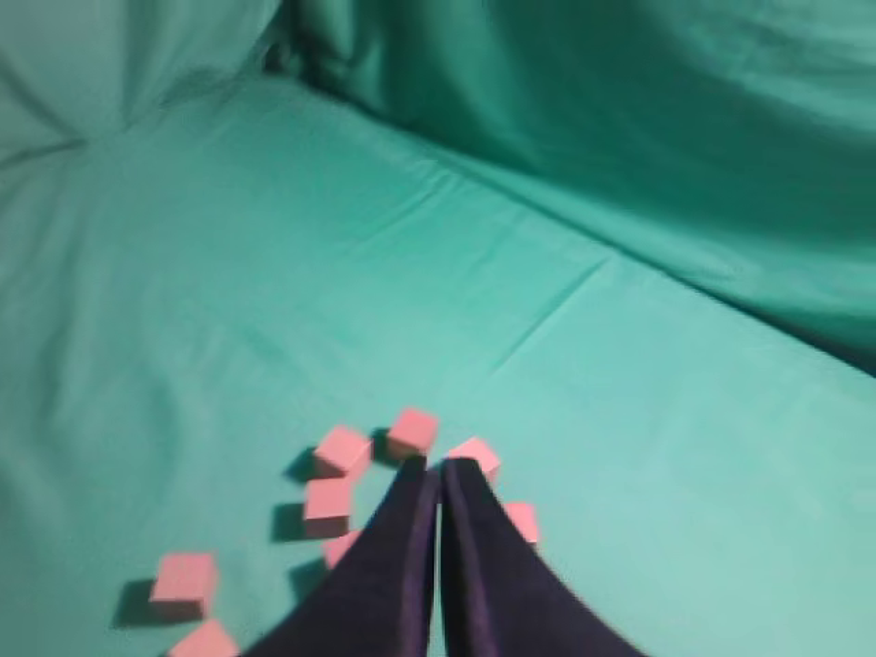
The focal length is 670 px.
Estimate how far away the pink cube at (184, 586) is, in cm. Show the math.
True size ≈ 4.0 cm
Edge pixels: (184, 553), (184, 619)
Size in pixels = 619 − 553 = 66 px
Depth = focal length × true size ÷ size in pixels = 670 × 4.0 ÷ 66 = 40.6 cm
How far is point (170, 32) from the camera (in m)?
0.801
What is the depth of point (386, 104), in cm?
89.5
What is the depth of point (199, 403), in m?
0.567
